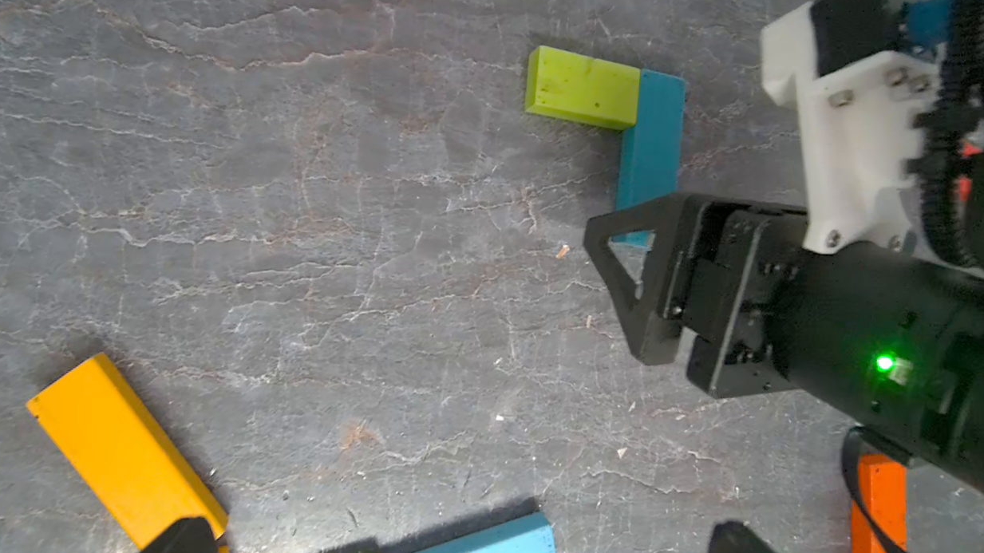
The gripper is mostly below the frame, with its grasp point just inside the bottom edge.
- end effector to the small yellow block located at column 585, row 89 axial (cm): 22.4
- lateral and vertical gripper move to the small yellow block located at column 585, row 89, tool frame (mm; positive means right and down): (68, -32)
